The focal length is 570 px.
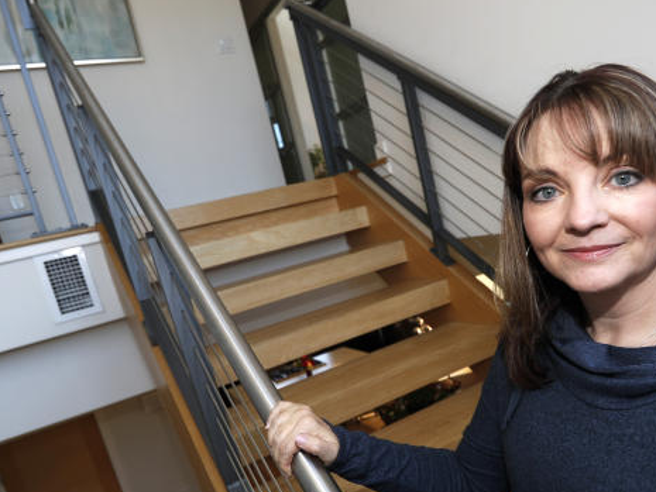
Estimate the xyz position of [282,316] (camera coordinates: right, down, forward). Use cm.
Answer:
(-21, 36, 279)

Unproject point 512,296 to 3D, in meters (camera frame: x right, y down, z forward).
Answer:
(0.32, 0.09, 0.95)

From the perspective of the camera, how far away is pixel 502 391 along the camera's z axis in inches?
37.1

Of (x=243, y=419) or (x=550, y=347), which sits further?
(x=243, y=419)

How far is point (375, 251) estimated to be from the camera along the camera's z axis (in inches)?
104

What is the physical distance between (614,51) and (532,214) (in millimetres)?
1364

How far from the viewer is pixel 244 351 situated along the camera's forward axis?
1048 millimetres

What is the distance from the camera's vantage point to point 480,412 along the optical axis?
976 mm

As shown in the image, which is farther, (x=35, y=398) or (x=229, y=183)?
(x=229, y=183)

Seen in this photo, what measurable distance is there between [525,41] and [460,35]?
1.19 ft

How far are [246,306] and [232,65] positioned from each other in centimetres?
269

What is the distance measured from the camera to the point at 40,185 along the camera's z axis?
3.77 meters

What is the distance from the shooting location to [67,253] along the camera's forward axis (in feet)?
7.69

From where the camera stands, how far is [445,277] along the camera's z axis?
8.23 ft

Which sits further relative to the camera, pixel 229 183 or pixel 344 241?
pixel 229 183

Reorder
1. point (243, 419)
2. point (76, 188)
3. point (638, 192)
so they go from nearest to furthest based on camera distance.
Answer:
point (638, 192)
point (243, 419)
point (76, 188)

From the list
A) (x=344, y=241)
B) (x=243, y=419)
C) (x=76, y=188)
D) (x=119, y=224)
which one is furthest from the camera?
(x=76, y=188)

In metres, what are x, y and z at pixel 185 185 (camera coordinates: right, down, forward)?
(-1.00, -0.40, 4.22)

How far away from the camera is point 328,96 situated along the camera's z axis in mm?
3265

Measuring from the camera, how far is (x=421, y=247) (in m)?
2.63

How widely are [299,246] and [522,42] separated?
55.1 inches

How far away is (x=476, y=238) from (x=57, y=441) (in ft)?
14.0

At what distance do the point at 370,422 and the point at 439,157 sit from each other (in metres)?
2.98
